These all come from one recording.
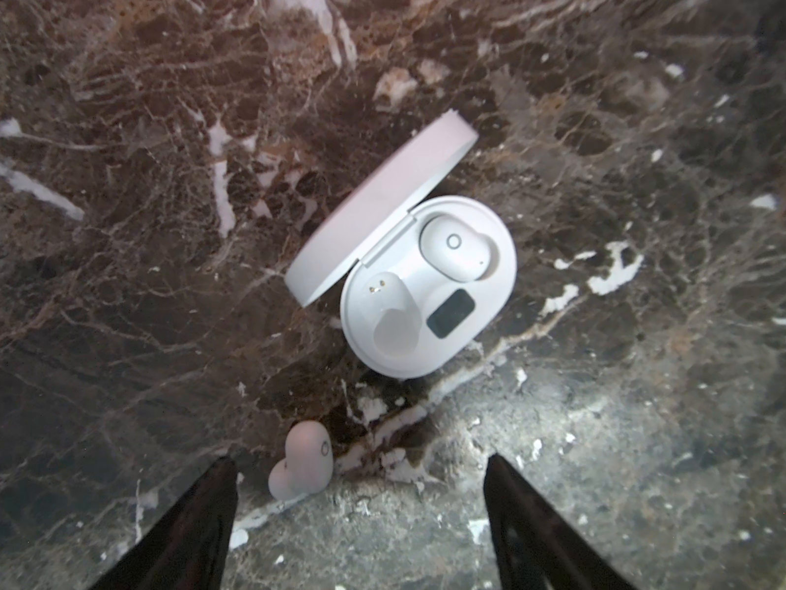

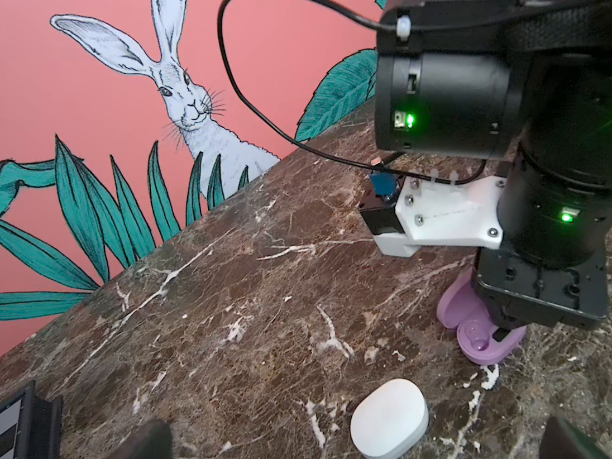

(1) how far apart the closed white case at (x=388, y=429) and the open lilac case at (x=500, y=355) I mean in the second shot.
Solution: Around 9.9 cm
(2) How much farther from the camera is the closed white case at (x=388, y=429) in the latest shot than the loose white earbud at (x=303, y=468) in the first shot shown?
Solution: 16.0 cm
